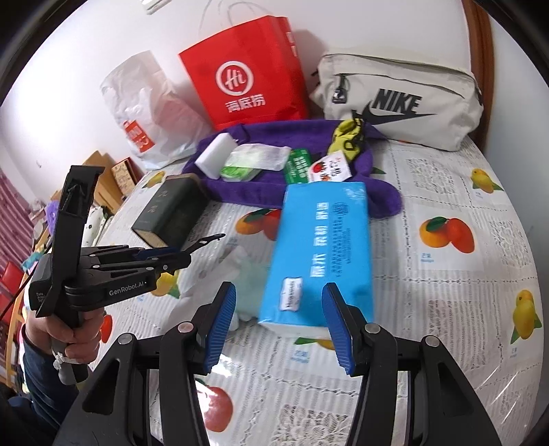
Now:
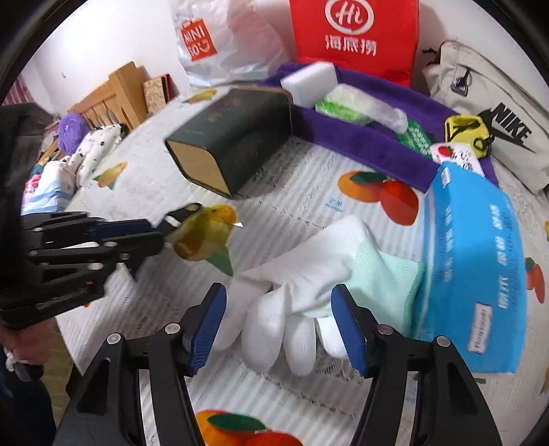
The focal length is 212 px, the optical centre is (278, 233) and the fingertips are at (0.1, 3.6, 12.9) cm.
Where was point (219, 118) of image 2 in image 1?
[155, 208]
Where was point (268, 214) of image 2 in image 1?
[197, 259]
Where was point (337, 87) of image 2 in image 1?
[232, 153]
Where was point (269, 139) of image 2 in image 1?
[191, 211]
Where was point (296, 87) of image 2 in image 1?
[204, 164]
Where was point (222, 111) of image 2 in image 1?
[157, 202]
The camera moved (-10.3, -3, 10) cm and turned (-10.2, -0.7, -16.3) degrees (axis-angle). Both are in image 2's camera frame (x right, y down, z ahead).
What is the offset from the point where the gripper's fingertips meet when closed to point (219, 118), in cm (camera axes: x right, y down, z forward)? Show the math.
Match in image 1: (155, 208)
Lens distortion: too large to triangulate
Estimated depth ≈ 16.7 cm
Right of the camera ≈ -5.5 cm
Down from the camera ≈ -10.6 cm
Offset = (right, down, depth) − fingertips = (-5.5, -10.6, 16.7) − (0.1, 3.6, 12.9) = (-5.6, -14.2, 3.8) cm
Between the fingers? no
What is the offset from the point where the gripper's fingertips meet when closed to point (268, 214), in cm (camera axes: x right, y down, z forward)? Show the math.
Match in image 1: (197, 259)
Lens distortion: too large to triangulate
Estimated depth ≈ 18.4 cm
Right of the camera = (x − centre x) × depth / focal length = (268 − 278) × 18.4 / 212 = -0.9 cm
Down from the camera = (y − centre y) × depth / focal length = (214 − 233) × 18.4 / 212 = -1.6 cm
Offset = (right, down, depth) − fingertips = (-0.9, -1.6, 18.4) − (0.1, 3.6, 12.9) = (-1.0, -5.2, 5.5) cm
Between the fingers? no
